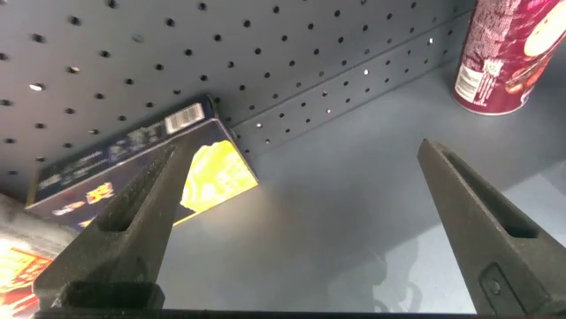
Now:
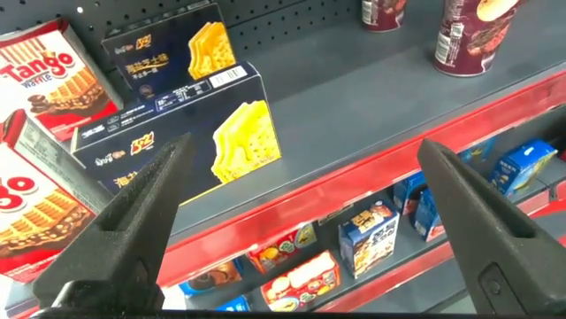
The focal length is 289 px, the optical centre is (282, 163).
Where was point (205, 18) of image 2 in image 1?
[199, 139]
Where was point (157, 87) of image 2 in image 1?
hidden
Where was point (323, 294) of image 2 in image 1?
out of view
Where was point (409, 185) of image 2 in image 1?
hidden
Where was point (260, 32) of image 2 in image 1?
[289, 117]
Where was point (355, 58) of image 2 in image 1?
hidden
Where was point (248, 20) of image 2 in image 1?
[271, 107]
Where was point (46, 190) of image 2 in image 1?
out of view
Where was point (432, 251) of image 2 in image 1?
out of view
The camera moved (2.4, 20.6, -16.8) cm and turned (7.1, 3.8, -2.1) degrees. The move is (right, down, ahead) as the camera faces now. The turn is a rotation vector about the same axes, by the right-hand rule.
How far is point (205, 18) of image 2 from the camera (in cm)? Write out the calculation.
Same point in image 1: (199, 139)
Lens distortion: small
Without the rotation = (199, 139) rotated by (-7.1, -3.8, 2.1) degrees = (178, 171)
Shift in y = 171 - 18 = 153 px
Pixels from centre = 171 - 163 = 8 px
Depth = (focal length · move down - pixels from centre · move ahead) / shift = (289 · 20.6 - 8 · (-16.8)) / 153 = (5953.4 - (-134.4)) / 153 = 6087.8 / 153 = 39.8 cm
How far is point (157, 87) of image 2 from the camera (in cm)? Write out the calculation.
Same point in image 1: hidden, so can't triangulate
Estimated depth ≈ 43.0 cm
